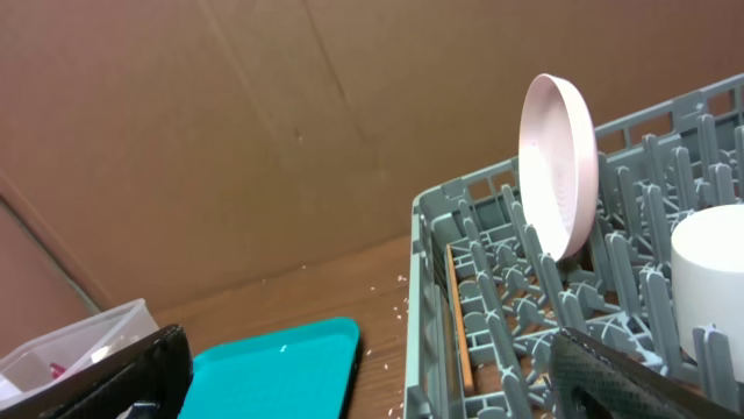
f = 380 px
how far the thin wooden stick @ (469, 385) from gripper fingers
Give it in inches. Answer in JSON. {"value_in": 9.8}
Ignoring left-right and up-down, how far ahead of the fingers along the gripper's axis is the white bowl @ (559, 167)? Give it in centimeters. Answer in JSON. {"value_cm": 28.6}
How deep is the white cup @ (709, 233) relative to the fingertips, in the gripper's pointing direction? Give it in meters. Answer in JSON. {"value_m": 0.118}
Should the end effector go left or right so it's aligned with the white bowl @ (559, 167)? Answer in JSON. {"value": "right"}
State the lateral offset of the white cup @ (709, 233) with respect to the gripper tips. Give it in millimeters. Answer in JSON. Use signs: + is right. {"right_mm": 195}
